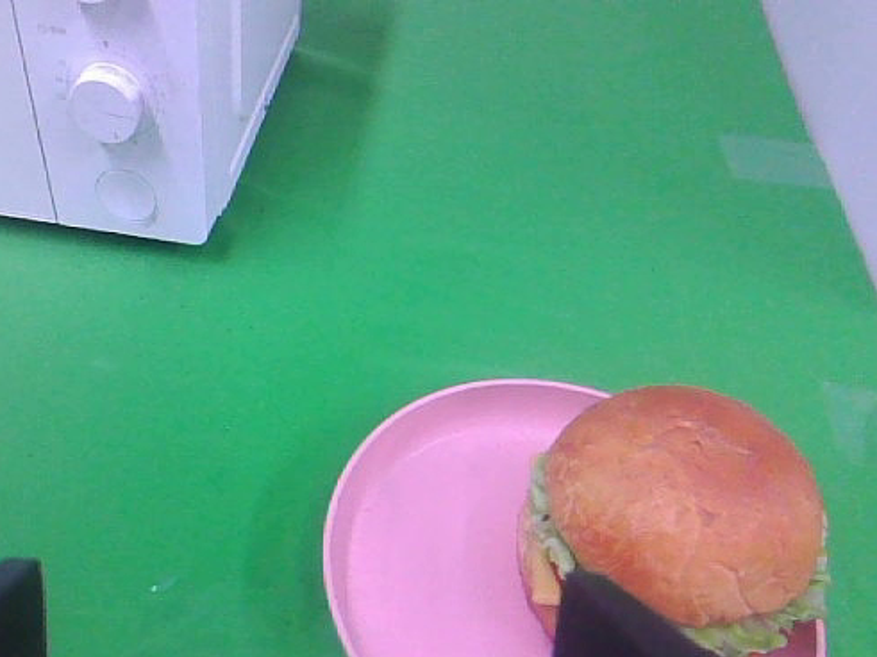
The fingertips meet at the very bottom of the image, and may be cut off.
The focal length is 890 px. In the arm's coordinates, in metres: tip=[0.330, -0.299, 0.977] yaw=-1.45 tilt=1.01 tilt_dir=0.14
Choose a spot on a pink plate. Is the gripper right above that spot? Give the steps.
Pink plate: pixel (443, 591)
Going straight down, the gripper lands: below the image
Error right in the image: about 0.059 m
Error up in the image: about 0.117 m
Image right, in the arm's axes = (cos(yaw), sin(yaw)) = (cos(-1.45), sin(-1.45)) = (0.121, -0.993)
Image up, in the arm's axes = (-sin(yaw), cos(yaw)) = (0.993, 0.121)
Move = error right * image right + error up * image up = 0.059 * (0.121, -0.993) + 0.117 * (0.993, 0.121) = (0.123, -0.044) m
New position = tip + move = (0.330, -0.299) + (0.123, -0.044) = (0.453, -0.343) m
Length of the move = sqrt(0.123^2 + (-0.044)^2) = 0.131 m
Lined up (within 0.02 m)? 0.131 >= 0.02, so no
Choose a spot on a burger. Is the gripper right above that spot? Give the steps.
Burger: pixel (679, 518)
Going straight down, the gripper lands: below the image
Error right in the image: about 0.121 m
Error up in the image: about 0.096 m
Image right, in the arm's axes = (cos(yaw), sin(yaw)) = (cos(-1.45), sin(-1.45)) = (0.121, -0.993)
Image up, in the arm's axes = (-sin(yaw), cos(yaw)) = (0.993, 0.121)
Move = error right * image right + error up * image up = 0.121 * (0.121, -0.993) + 0.096 * (0.993, 0.121) = (0.110, -0.109) m
New position = tip + move = (0.330, -0.299) + (0.110, -0.109) = (0.440, -0.408) m
Length of the move = sqrt(0.110^2 + (-0.109)^2) = 0.155 m
Lined up (within 0.02 m)? 0.155 >= 0.02, so no
